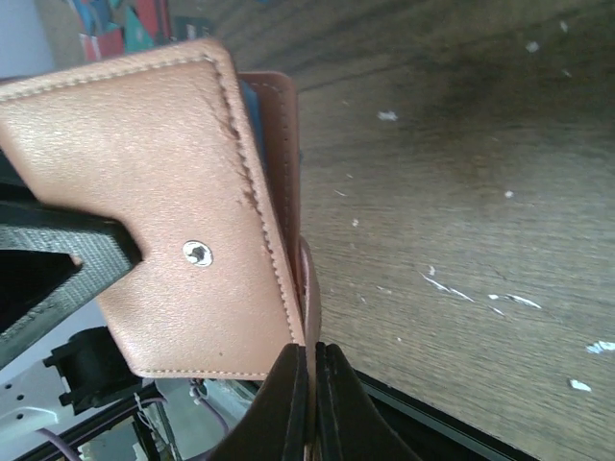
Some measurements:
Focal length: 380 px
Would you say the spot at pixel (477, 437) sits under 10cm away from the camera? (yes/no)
no
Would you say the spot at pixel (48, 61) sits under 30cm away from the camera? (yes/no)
no
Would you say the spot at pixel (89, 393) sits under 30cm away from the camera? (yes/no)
no
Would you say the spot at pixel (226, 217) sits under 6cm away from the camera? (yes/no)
no
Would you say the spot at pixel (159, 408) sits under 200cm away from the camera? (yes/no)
yes
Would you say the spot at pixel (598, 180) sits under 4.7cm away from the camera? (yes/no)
no
